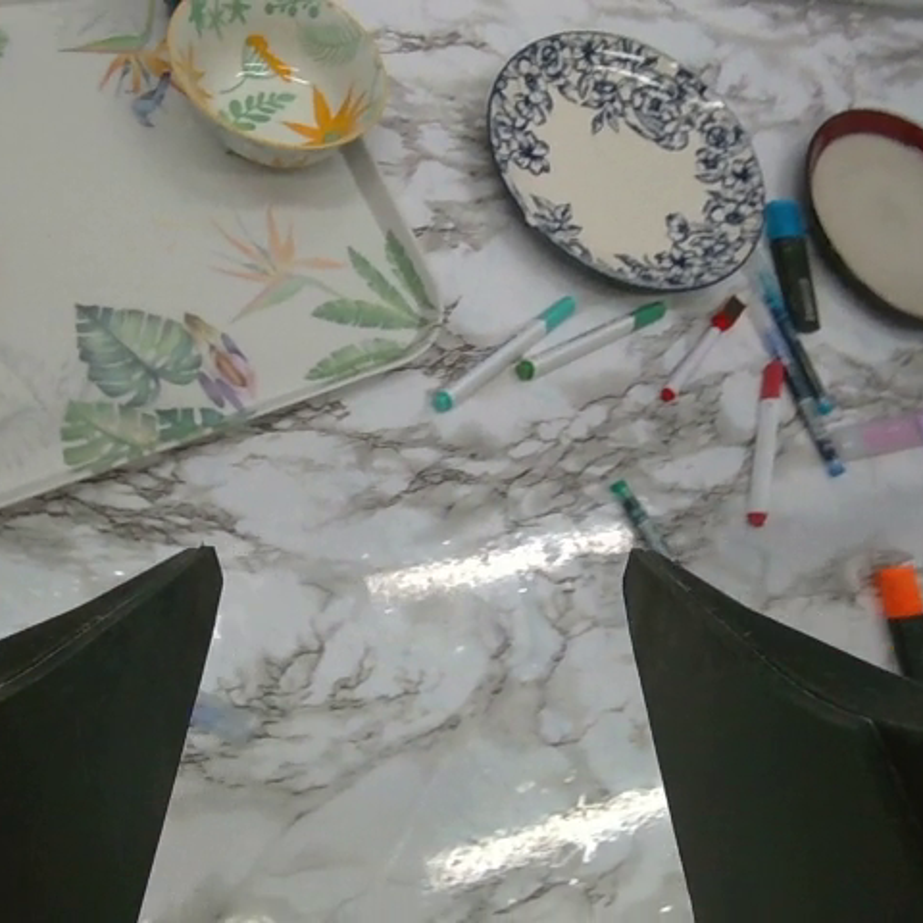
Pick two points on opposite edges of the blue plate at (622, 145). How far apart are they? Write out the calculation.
True size ≈ 21.7 cm
Opposite edges: (502, 71), (754, 251)
Size in the image = √((754 - 502)² + (251 - 71)²) = 310 px
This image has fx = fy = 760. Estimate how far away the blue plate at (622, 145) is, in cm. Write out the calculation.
Distance from the camera = focal length × true size / size in the image = 760 × 21.7 / 310 = 53.2 cm
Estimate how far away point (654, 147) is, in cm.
55.4
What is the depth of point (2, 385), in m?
0.376
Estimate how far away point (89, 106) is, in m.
0.433
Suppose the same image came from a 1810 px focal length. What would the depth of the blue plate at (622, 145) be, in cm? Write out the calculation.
Distance from the camera = focal length × true size / size in the image = 1810 × 21.7 / 310 = 126.7 cm
